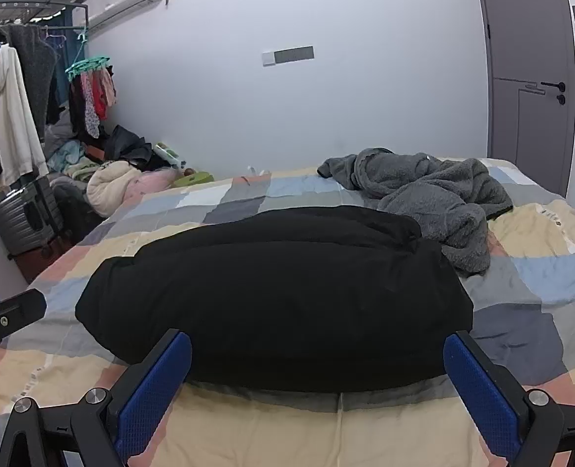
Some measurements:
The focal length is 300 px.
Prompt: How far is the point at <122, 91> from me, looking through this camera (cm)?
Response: Estimated at 190.1 cm.

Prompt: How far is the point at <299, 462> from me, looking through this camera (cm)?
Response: Estimated at 27.7 cm.

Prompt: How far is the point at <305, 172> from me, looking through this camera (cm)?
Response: Estimated at 114.6 cm.

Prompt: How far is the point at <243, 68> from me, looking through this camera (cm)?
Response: Estimated at 179.3 cm.

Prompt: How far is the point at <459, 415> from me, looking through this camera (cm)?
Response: Estimated at 27.7 cm.

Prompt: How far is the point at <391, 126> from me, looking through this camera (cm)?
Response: Estimated at 187.0 cm.

